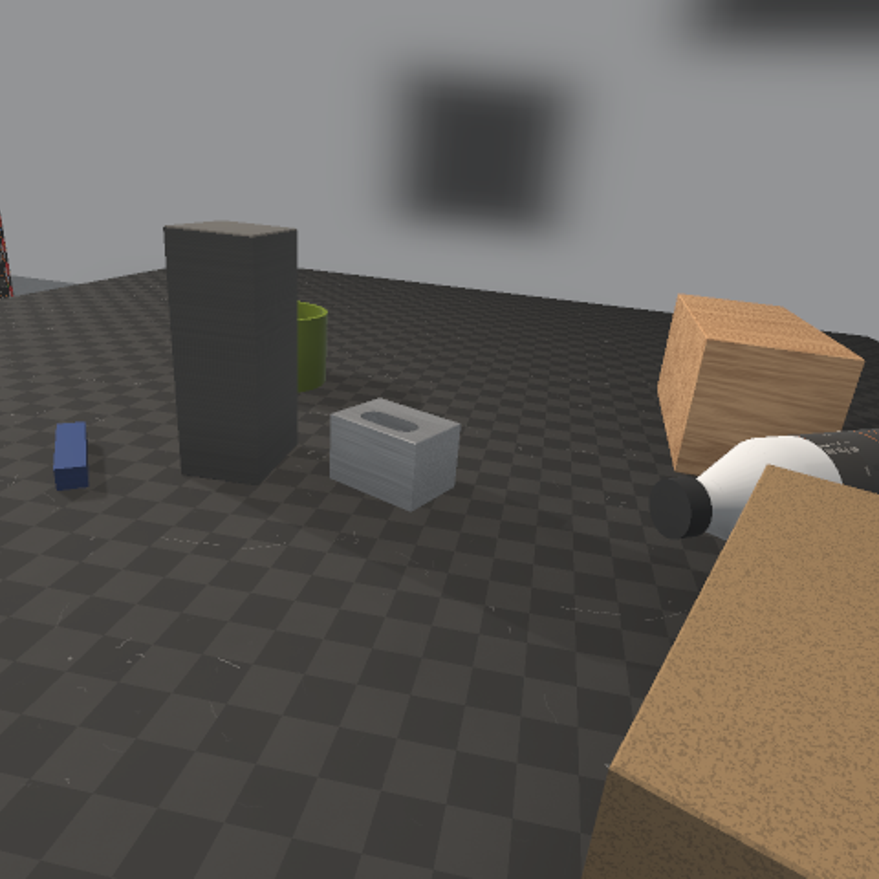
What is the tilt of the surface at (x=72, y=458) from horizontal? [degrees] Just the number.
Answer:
1
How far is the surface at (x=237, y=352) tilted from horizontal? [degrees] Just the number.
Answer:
90
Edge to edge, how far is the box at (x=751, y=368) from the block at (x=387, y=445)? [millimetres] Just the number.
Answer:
161
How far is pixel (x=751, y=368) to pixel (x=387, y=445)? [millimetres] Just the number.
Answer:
238
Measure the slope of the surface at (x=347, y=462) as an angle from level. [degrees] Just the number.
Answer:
90
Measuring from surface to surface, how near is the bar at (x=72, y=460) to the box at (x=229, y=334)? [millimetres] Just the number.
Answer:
46
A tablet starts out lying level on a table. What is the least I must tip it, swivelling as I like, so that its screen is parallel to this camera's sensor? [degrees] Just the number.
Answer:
68
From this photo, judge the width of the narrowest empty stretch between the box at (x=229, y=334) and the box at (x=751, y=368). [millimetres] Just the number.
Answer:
257
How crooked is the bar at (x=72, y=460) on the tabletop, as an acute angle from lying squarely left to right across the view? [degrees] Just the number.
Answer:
63
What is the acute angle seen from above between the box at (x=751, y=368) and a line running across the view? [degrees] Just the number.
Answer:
75
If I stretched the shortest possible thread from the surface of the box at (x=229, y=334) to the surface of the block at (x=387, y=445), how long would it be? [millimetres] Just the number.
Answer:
34
